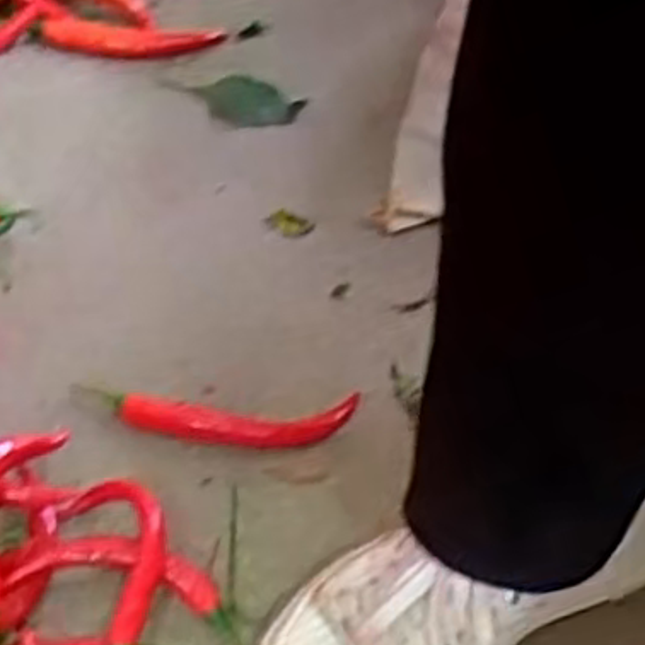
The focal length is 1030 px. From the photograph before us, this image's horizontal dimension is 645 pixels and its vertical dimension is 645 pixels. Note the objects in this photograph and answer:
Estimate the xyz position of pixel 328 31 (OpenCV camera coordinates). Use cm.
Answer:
(0.4, -21.6, 76.9)

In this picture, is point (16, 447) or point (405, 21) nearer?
point (16, 447)

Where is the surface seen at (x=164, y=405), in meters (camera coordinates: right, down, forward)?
(-0.092, 0.048, 0.599)

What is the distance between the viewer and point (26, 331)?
621 millimetres

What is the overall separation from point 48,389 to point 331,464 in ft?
0.59

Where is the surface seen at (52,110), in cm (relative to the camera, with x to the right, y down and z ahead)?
(-19.0, -15.0, 71.7)

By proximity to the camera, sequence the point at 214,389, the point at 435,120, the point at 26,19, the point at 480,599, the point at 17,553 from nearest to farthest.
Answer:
the point at 480,599
the point at 17,553
the point at 214,389
the point at 435,120
the point at 26,19

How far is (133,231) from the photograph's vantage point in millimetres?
676

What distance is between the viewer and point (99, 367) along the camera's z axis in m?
0.61

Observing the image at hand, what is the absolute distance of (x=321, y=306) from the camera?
657mm

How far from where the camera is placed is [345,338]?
641 millimetres

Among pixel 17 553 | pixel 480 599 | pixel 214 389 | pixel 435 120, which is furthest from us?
pixel 435 120

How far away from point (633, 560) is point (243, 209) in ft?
1.09

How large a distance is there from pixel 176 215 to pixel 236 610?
0.886 feet

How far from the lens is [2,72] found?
0.73 meters

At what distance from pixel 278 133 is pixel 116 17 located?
161 millimetres

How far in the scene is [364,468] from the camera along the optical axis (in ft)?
1.93

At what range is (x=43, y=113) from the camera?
28.16 inches

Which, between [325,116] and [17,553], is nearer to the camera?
[17,553]

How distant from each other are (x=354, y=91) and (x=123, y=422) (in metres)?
0.30

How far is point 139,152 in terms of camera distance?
71.5 centimetres

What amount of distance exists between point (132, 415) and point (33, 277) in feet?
0.39

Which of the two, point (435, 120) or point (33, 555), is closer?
point (33, 555)
